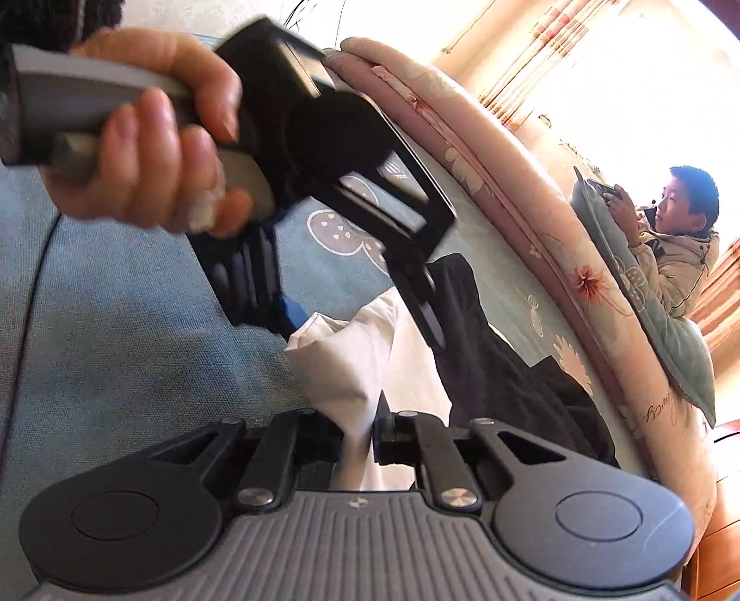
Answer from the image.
Prompt: I want to know how far the spot at (333, 265) is from the spot at (97, 457). I need it in metres. Reply in plain English.
Response: 0.25 m or so.

Prompt: How much distance lies between the spot at (393, 135) and the spot at (475, 302), point to point (metres)? Reply in plain English.
Response: It's about 0.25 m.

Prompt: Out of the spot at (475, 302) and the spot at (393, 135), which one is the farther away? Reply in plain English.
Response: The spot at (475, 302) is the more distant one.

Prompt: I'm checking: the spot at (97, 457) further than 0.22 m from the camera? Answer yes or no.
Response: No.

Prompt: the depth at the spot at (87, 340) (metres)? Reply in plain English.
Response: 0.16 m.

